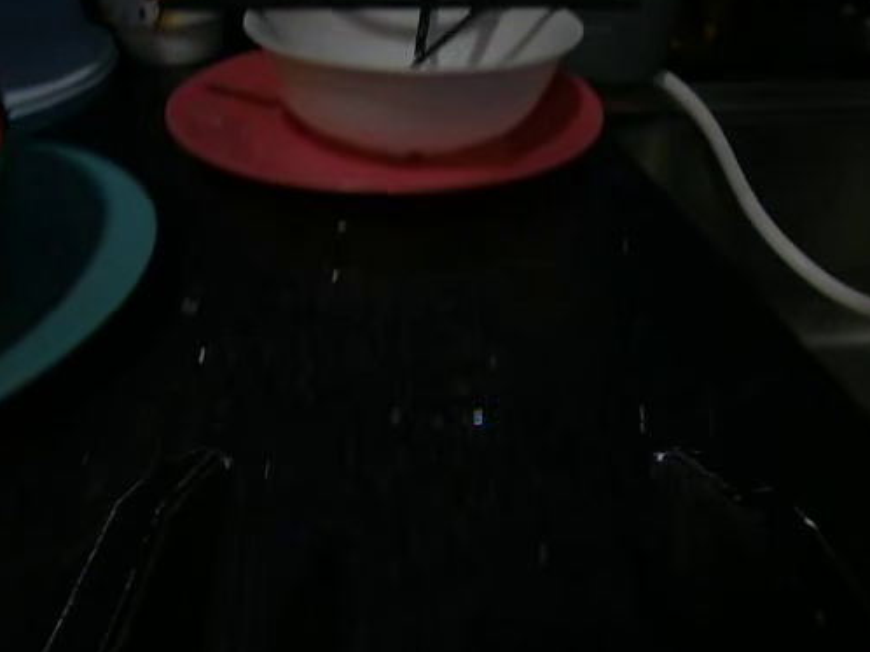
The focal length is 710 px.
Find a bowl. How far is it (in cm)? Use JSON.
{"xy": [350, 84], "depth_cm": 29.8}
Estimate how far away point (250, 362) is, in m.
0.227
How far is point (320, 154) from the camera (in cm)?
34.3
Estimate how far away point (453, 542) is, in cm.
17.5
